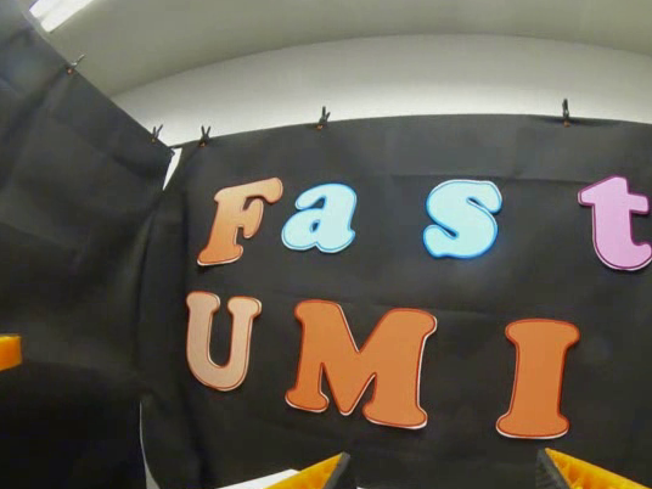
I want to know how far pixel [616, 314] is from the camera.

Estimated at 61.1 cm.

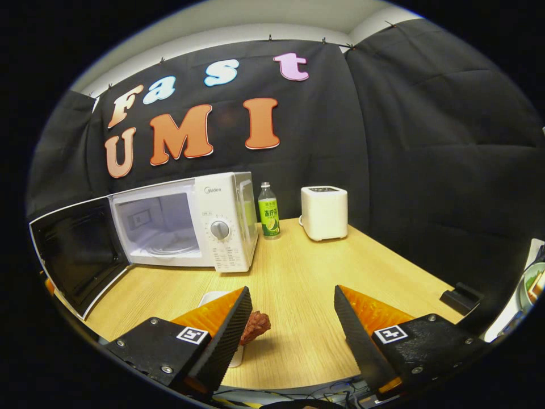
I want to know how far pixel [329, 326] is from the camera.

Estimated at 19.6 cm.

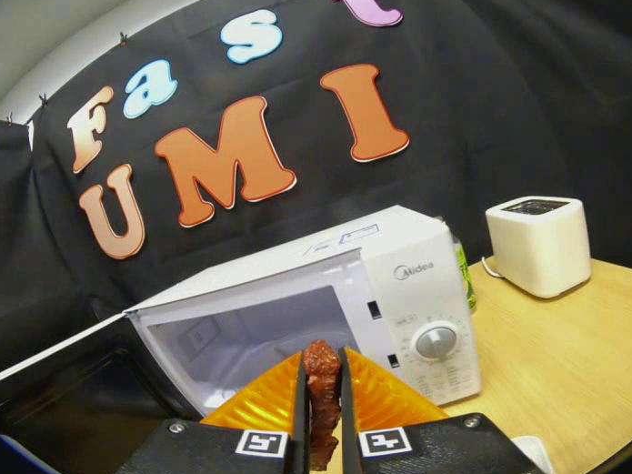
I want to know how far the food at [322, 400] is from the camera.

Estimated at 10.6 cm.

